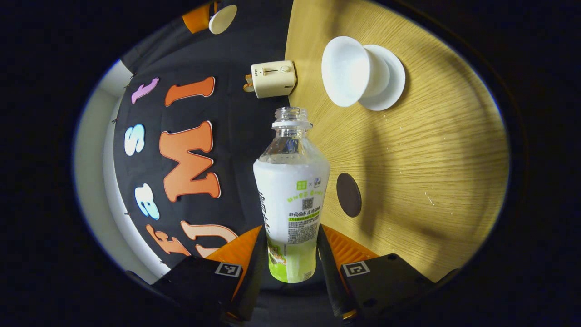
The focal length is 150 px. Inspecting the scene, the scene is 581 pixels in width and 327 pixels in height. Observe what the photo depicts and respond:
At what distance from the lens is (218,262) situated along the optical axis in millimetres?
61

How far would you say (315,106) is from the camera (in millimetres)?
336

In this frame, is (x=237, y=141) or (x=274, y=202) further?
(x=237, y=141)

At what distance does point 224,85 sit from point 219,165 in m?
0.407

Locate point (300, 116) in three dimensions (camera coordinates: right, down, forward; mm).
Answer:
(7, -38, 93)

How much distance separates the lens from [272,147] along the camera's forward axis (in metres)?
0.094

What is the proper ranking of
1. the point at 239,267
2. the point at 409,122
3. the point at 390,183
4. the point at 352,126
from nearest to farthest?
the point at 239,267 < the point at 409,122 < the point at 390,183 < the point at 352,126

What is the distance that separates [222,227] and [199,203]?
142mm

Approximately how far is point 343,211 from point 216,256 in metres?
0.282

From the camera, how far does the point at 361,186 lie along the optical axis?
220 millimetres

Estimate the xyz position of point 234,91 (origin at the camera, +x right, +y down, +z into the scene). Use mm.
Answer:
(-236, -362, 514)

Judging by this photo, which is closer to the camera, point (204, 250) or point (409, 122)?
point (409, 122)

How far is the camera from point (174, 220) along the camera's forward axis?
0.468m

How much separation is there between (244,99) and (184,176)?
431mm

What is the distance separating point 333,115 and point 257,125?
0.350m

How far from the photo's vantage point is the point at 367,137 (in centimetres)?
18.3

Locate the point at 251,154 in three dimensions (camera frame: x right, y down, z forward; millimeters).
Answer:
(-143, -50, 520)

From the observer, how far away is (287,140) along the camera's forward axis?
0.092 m

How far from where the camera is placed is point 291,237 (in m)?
0.094

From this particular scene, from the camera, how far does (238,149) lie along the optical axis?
50.9 cm

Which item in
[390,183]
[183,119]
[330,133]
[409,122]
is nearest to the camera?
[409,122]

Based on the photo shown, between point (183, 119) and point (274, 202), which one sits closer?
point (274, 202)

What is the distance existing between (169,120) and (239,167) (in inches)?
16.38
